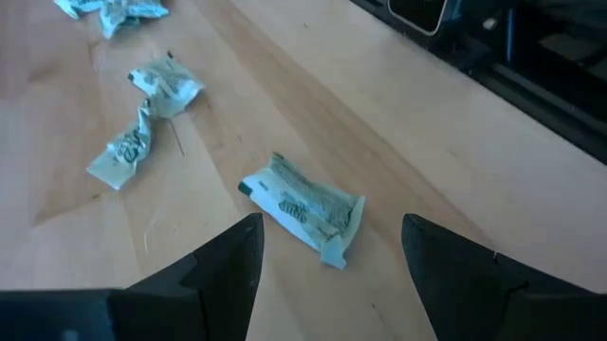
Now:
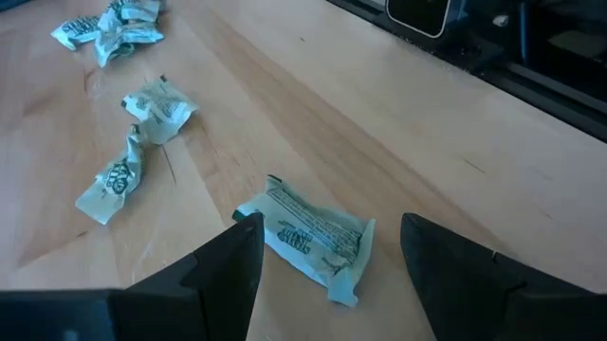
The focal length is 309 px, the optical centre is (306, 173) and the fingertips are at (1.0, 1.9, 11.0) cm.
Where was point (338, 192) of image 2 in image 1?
[334, 172]
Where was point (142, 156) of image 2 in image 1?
[152, 129]
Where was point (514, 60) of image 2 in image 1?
[500, 61]
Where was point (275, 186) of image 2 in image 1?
[277, 162]
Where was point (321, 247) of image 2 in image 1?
[317, 218]
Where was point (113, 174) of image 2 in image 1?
[124, 144]
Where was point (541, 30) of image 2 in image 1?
[531, 32]
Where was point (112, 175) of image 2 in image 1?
[123, 145]
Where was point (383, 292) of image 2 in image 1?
[368, 258]
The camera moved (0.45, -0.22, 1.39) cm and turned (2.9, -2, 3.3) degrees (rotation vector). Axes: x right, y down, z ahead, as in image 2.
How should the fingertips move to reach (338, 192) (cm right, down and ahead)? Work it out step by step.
Same point in image 1: (334, 172)
Lens distortion: small
Without the rotation = (334, 172) rotated by (-2.9, 2, -3.3) degrees = (345, 186)
Shift in x = 345 - 338 = 7 px, too small to triangulate
Depth by eye ≈ 12.7 cm
Right of the camera = (x - centre x) * depth / focal length = (338 - 306) * 12.7 / 309 = 1.3 cm
Down from the camera = (y - centre y) * depth / focal length = (192 - 173) * 12.7 / 309 = 0.8 cm
Offset = (right, down, depth) - fingertips = (1.3, 0.8, 12.7) - (1.0, 1.9, 11.0) = (0.3, -1.1, 1.7) cm
Between the fingers? no
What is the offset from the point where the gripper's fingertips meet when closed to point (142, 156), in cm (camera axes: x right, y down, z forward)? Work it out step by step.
Same point in image 1: (152, 129)
Lens distortion: small
Without the rotation = (152, 129) rotated by (-2.9, 2, -3.3) degrees = (164, 154)
Shift in x = 164 - 142 = 22 px
Pixels from centre = 164 - 306 = -142 px
Depth = (focal length * move right - pixels from centre * move ahead) / shift = (309 * 0.45 - (-142) * 1.39) / 22 = (139.05 - (-197.38)) / 22 = 336.43 / 22 = 15.3 cm
Right of the camera = (x - centre x) * depth / focal length = (142 - 306) * 15.3 / 309 = -8.1 cm
Down from the camera = (y - centre y) * depth / focal length = (156 - 173) * 15.3 / 309 = -0.8 cm
Offset = (right, down, depth) - fingertips = (-8.1, -0.8, 15.3) - (1.0, 1.9, 11.0) = (-9.1, -2.7, 4.3) cm
Between the fingers? no
